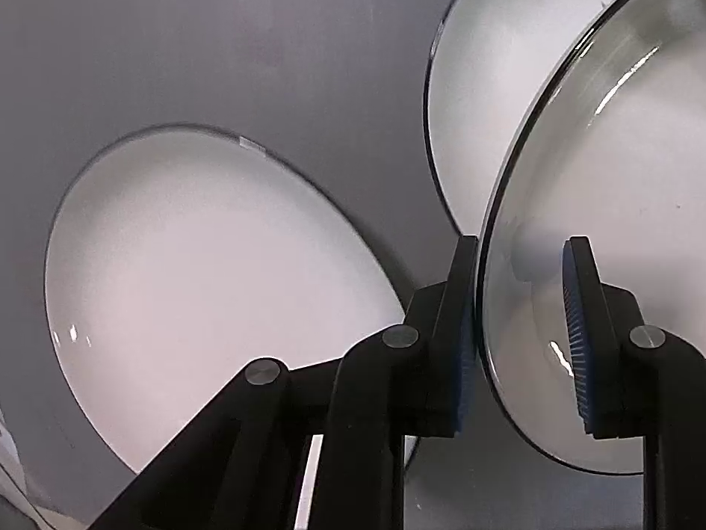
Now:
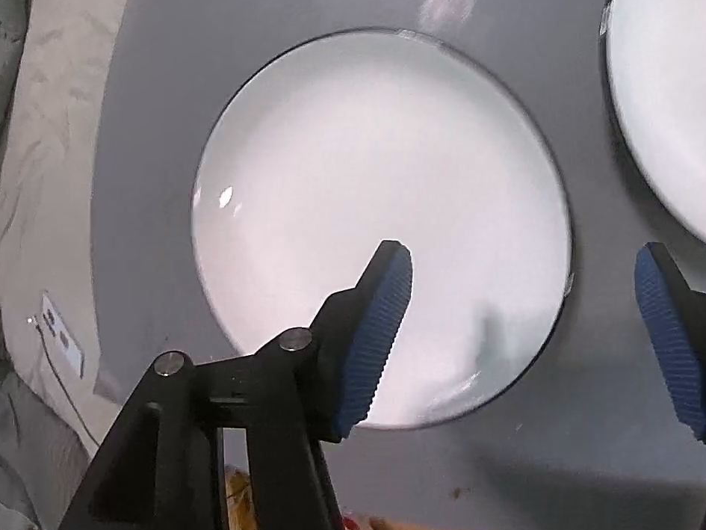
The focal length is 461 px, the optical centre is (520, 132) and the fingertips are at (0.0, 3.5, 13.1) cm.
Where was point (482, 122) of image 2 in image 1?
[306, 223]
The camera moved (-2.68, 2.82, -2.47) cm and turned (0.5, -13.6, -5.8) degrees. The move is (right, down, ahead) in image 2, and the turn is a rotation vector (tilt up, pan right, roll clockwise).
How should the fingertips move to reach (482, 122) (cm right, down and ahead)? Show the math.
Match in image 1: (306, 223)
Lens distortion: noticeable, but triangulation still works here
Corrected for the turn = (306, 223) rotated by (-0.5, 13.6, 5.8) degrees = (420, 205)
Disparity in y = 205 − 122 = 83 px
Pixels from centre = 205 − 132 = 73 px
Depth = (focal length × move down − pixels from centre × move ahead) / disparity = (461 × 2.82 − 73 × (-2.47)) / 83 = (1300.02 − (-180.31)) / 83 = 1480.33 / 83 = 17.8 cm
Right of the camera = (x − centre x) × depth / focal length = (482 − 520) × 17.8 / 461 = -1.5 cm
Down from the camera = (y − centre y) × depth / focal length = (122 − 132) × 17.8 / 461 = -0.4 cm
Offset = (right, down, depth) − fingertips = (-1.5, -0.4, 17.8) − (0.0, 3.5, 13.1) = (-1.5, -3.9, 4.7) cm
Would the fingertips close on that exact spot? no
